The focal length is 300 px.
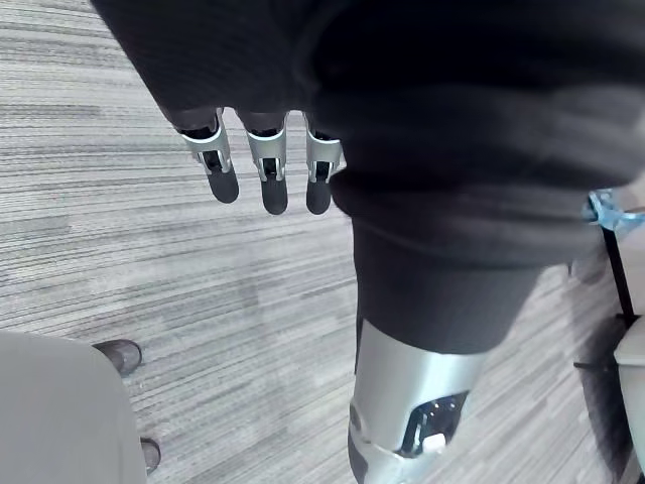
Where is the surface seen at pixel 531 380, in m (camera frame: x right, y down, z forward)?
(0.767, 0.491, 1.166)

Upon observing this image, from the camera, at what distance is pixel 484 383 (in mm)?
1003

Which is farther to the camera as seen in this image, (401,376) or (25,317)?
(25,317)

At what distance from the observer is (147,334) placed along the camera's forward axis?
20.68 inches

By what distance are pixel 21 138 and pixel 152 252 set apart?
0.26 m

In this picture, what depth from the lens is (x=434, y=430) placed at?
0.274ft

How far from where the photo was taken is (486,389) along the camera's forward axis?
1005 millimetres

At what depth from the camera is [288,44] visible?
0.06 m

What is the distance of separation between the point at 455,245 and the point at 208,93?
0.230ft

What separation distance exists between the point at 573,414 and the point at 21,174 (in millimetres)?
1907

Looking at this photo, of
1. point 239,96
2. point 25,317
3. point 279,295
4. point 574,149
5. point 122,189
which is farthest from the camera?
point 279,295

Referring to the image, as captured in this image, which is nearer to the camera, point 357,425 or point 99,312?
point 357,425

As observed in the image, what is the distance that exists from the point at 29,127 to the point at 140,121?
0.16 m

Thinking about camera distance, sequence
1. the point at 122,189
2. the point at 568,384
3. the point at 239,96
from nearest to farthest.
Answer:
the point at 239,96 → the point at 122,189 → the point at 568,384

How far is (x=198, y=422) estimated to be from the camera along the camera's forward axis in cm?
54.6

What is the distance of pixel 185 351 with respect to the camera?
552 mm

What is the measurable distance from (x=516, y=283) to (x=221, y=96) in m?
0.08

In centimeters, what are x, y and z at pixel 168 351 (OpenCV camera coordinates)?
(-28.5, 17.5, 53.8)

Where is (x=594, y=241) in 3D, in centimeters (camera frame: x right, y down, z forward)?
(5.6, -0.2, 6.5)

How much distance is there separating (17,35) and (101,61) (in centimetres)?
12.0

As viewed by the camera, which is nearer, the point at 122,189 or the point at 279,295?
the point at 122,189

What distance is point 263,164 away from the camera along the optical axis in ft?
0.51

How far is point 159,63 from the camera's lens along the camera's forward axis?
2.70 inches
